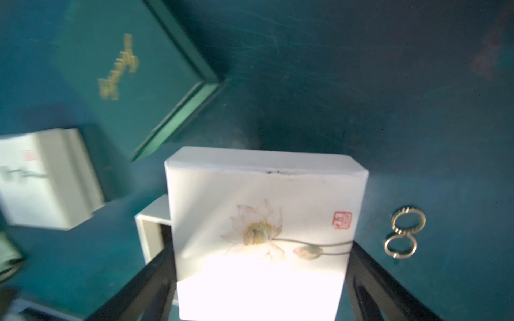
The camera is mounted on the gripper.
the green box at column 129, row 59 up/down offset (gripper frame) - up 3.5 inches
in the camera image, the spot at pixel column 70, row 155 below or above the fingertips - above
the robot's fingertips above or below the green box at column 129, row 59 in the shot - below
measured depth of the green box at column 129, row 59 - 4.2 inches
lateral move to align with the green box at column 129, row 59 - left 3.0 inches
